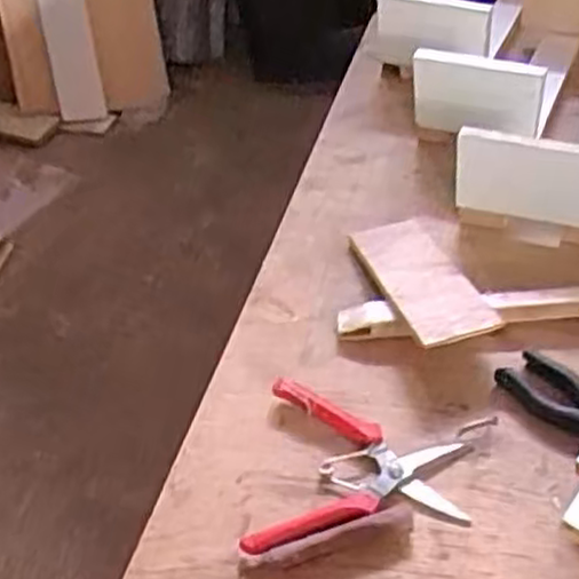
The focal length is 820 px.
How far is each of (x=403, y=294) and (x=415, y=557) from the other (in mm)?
235

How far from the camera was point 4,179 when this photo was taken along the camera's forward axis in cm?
211.4

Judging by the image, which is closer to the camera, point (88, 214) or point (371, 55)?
point (371, 55)

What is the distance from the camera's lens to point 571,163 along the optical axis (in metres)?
0.706

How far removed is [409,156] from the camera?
88.3cm

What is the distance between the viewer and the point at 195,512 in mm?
596

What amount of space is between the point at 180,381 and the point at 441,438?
1.083m

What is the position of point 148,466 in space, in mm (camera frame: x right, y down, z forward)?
(-246, 315, 1476)

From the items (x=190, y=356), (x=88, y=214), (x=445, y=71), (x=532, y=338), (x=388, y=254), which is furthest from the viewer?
(x=88, y=214)

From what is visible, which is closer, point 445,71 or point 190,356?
point 445,71

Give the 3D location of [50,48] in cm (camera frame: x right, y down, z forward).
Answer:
(-56.4, -57.5, 219.6)

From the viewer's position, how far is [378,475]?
0.591m

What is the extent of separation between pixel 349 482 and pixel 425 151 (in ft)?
1.398

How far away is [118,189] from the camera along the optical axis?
2.069 m

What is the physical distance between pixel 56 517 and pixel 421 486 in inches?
38.34

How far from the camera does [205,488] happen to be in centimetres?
61.0

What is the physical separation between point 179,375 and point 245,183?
576 mm

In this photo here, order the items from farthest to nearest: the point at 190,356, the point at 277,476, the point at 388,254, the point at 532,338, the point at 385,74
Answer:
the point at 190,356 > the point at 385,74 > the point at 388,254 > the point at 532,338 > the point at 277,476

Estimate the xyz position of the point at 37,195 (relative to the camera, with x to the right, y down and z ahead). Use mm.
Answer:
(-575, -210, 2068)

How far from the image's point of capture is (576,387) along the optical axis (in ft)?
2.030

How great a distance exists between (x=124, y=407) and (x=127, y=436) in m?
0.081

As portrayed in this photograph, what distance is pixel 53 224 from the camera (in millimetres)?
1981

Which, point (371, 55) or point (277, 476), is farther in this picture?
point (371, 55)
